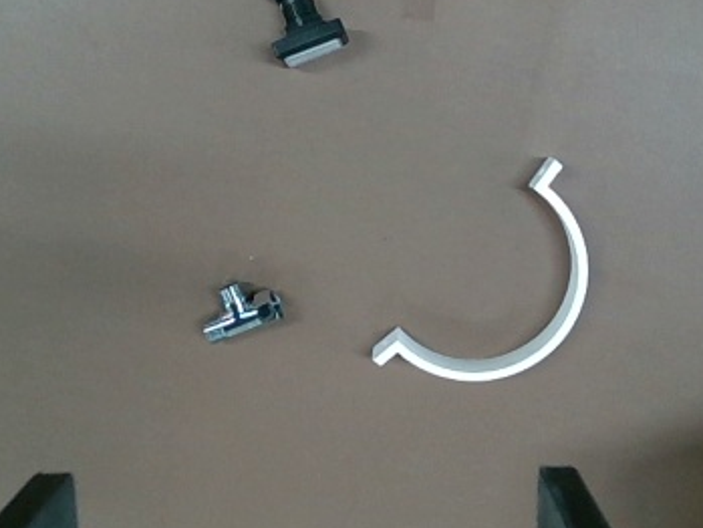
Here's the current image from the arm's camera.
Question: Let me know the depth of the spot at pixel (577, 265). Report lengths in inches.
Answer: about 21.9in

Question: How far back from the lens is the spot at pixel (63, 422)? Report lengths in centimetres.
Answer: about 61.5cm

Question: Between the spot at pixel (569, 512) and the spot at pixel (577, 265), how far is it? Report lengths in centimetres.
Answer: about 44.4cm

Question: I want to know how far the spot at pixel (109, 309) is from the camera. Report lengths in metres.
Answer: about 0.594m

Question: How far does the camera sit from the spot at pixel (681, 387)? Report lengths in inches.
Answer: about 23.1in

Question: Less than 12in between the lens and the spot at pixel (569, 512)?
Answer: yes

